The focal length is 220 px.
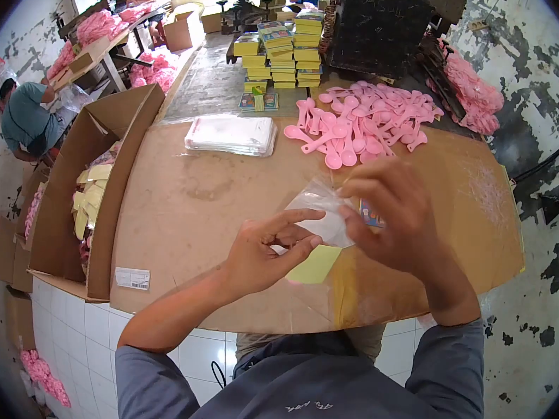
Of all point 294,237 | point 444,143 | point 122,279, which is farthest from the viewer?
point 444,143

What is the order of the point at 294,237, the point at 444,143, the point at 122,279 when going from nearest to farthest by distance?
the point at 294,237
the point at 122,279
the point at 444,143

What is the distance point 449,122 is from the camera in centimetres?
53.2

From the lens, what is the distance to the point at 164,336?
259 mm

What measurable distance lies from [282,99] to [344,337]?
0.62 meters

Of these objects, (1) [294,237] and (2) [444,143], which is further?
(2) [444,143]

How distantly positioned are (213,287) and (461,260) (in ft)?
1.75

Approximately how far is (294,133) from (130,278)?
45.7 centimetres

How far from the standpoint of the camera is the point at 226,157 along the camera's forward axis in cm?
43.8

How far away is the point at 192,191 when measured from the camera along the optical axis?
40.7 cm

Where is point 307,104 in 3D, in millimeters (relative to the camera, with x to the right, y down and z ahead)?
(69, -261, 491)

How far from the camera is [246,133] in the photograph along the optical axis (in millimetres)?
422

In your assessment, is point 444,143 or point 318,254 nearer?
point 318,254

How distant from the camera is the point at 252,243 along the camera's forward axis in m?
0.24

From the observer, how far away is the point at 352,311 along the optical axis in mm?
335

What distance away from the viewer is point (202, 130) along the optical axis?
42.9cm

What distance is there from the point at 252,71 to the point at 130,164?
1.263 feet

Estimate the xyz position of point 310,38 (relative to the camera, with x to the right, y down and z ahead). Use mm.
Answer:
(68, -384, 373)

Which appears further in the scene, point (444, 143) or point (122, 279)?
point (444, 143)

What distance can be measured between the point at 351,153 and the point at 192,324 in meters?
0.43

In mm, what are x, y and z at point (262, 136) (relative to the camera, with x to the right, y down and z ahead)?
(-35, -148, 420)

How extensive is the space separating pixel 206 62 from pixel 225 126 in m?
0.40

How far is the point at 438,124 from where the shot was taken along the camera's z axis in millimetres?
519
